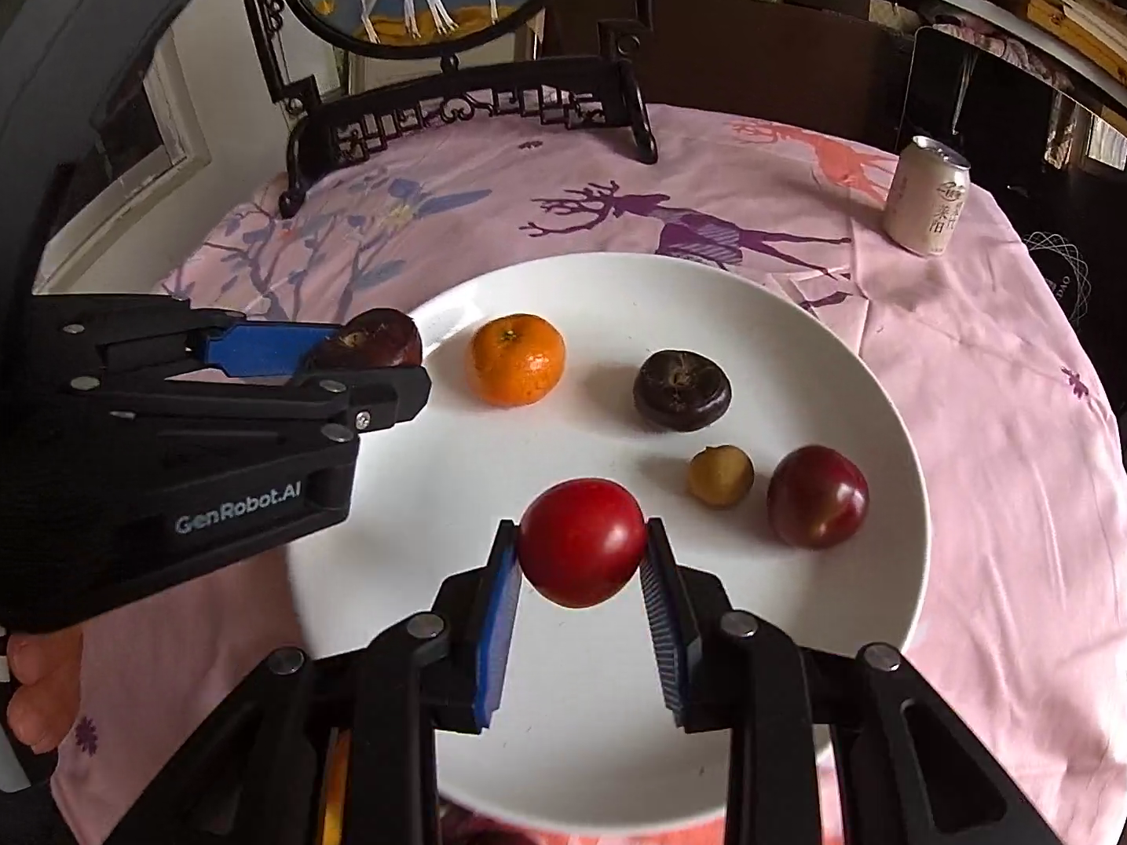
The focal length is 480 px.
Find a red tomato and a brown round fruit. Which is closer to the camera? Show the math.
Red tomato: pixel (583, 535), depth ≈ 10.5 cm
Brown round fruit: pixel (719, 475), depth ≈ 17.6 cm
Depths: 10.5 < 17.6
Answer: red tomato
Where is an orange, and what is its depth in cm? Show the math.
Pixel: (518, 351)
Opposite edges: (466, 360), (565, 360)
Size in pixels = 565 - 466 = 99 px
True size ≈ 4.3 cm
Depth = focal length × true size / size in pixels = 480 × 4.3 / 99 = 20.8 cm
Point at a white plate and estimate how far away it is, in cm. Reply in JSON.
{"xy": [583, 748], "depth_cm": 13.2}
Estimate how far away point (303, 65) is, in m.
0.95
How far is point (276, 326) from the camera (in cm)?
13.6
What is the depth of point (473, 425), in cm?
21.8
